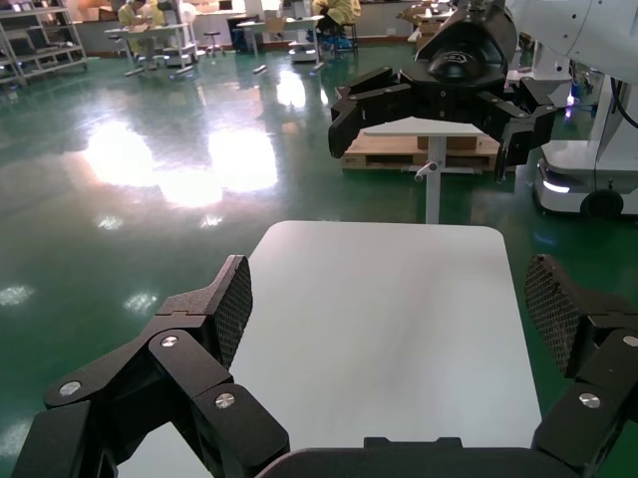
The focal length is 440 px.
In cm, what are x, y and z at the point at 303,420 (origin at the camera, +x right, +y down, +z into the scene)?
(-2.1, 25.7, 61.0)

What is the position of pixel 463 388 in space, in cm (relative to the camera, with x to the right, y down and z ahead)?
(22.0, 22.9, 64.2)

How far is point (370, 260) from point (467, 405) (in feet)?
1.223

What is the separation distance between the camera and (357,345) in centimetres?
72.1

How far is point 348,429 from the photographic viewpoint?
23.46 inches

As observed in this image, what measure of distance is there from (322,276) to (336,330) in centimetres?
15.0

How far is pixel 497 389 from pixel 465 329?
0.130 meters

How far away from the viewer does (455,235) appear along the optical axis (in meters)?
0.984

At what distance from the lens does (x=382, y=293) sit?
0.826 m

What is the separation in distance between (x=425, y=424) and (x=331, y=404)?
13.7 centimetres

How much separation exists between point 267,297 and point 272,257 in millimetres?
122

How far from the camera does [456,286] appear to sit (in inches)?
33.05

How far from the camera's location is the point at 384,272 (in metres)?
0.880

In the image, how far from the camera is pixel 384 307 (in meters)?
0.795

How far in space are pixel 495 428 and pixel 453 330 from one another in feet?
0.622

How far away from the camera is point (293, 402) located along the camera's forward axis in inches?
24.99

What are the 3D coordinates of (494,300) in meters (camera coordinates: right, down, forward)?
(0.337, 0.117, 0.803)

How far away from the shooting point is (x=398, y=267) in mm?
891
